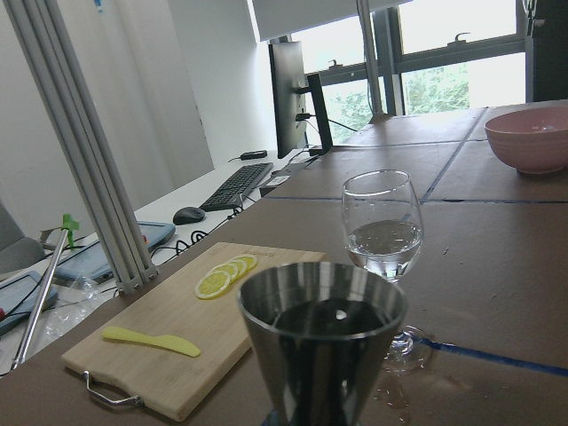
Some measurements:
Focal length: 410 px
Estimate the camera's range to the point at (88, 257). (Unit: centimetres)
Close to 113.8 cm.
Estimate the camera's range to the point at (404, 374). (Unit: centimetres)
Close to 42.4 cm.
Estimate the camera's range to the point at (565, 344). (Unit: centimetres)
Close to 40.9 cm.
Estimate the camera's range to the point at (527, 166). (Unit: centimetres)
Close to 79.6 cm.
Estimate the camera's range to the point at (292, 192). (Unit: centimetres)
Close to 105.5 cm.
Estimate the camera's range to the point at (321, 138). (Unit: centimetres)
Close to 146.3 cm.
